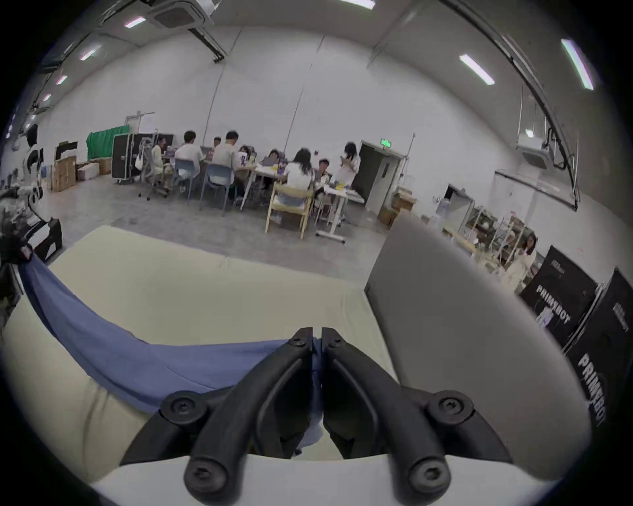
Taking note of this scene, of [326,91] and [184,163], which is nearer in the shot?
[184,163]

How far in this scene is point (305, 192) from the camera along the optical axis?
232.7cm

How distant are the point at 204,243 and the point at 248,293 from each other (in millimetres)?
1483

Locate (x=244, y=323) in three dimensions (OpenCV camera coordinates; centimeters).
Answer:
(-27.3, 26.9, 65.1)

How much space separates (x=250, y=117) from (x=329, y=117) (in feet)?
7.464

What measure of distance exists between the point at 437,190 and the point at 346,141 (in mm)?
3728

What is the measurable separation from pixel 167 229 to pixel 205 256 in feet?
5.329

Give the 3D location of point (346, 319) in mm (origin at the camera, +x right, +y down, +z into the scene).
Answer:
(137, 302, 821)

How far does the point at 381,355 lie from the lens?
0.671 meters

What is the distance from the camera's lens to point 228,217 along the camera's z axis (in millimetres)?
2691

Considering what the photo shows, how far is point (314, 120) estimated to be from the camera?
447.7cm

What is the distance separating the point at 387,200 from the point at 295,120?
151.65 inches

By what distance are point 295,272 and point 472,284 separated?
854 millimetres

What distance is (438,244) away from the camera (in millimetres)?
574

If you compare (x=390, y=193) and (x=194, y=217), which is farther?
(x=390, y=193)

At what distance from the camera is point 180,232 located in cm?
193.3

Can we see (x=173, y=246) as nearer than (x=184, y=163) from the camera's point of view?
Yes

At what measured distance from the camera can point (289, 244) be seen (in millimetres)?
2472

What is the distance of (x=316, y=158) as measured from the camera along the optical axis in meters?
5.032

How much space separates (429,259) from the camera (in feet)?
1.990

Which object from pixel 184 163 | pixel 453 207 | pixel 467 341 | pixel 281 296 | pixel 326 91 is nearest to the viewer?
pixel 467 341

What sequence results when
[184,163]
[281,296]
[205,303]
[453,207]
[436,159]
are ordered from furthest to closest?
[453,207] → [436,159] → [184,163] → [281,296] → [205,303]

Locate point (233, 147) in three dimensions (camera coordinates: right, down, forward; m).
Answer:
(-1.235, -1.597, 2.353)
